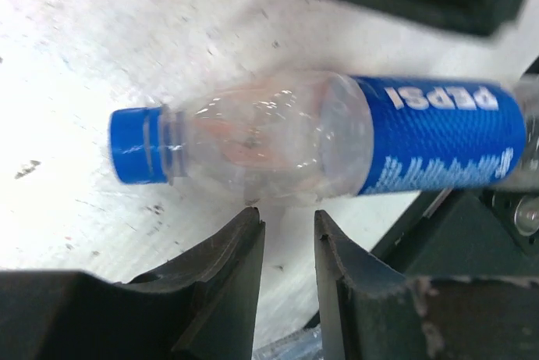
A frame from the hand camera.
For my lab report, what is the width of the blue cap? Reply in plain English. I'd estimate 1.8 centimeters.
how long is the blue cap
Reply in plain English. 3.1 centimeters or so.
